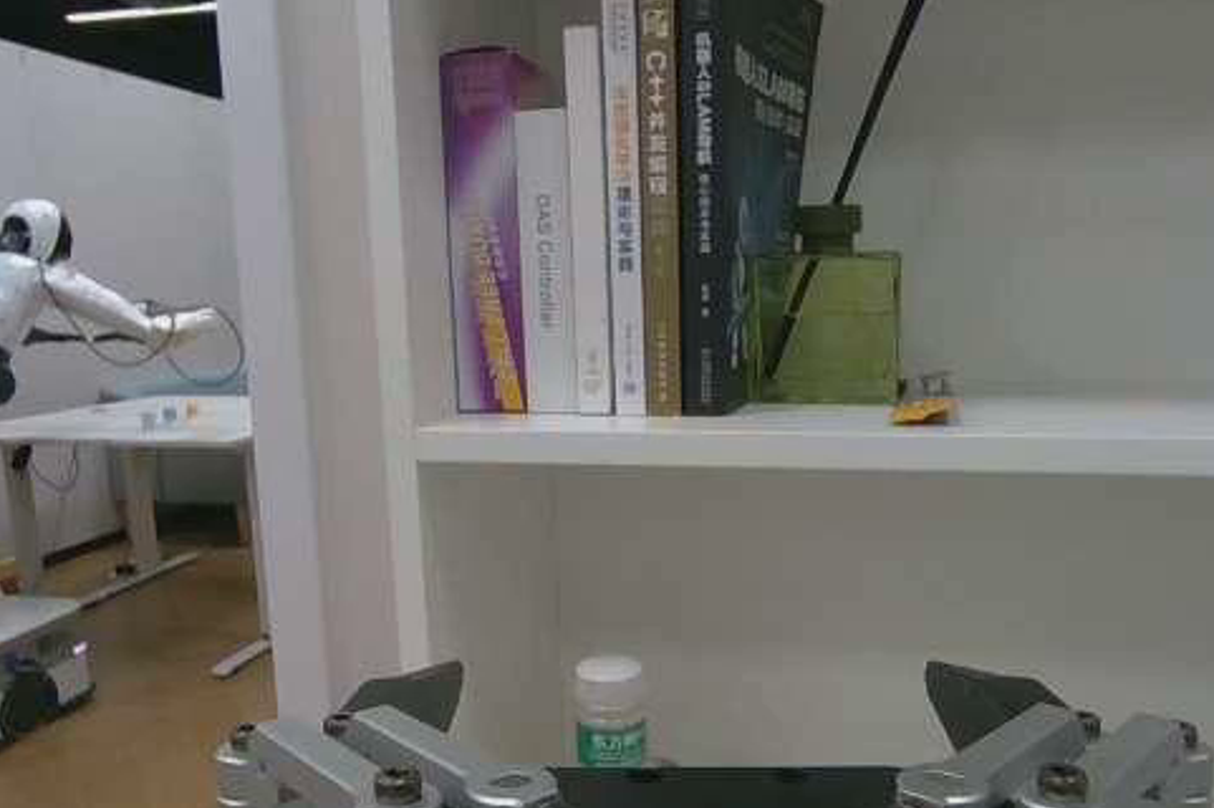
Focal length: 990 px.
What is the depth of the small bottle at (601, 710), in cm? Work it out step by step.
True size ≈ 3.9 cm
Edge pixels: (576, 710), (644, 710)
Size in pixels = 644 − 576 = 68 px
Distance from the camera = focal length × true size / size in pixels = 990 × 3.9 / 68 = 56.8 cm
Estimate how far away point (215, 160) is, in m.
4.968
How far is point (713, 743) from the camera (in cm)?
78.7
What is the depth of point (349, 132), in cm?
77.5
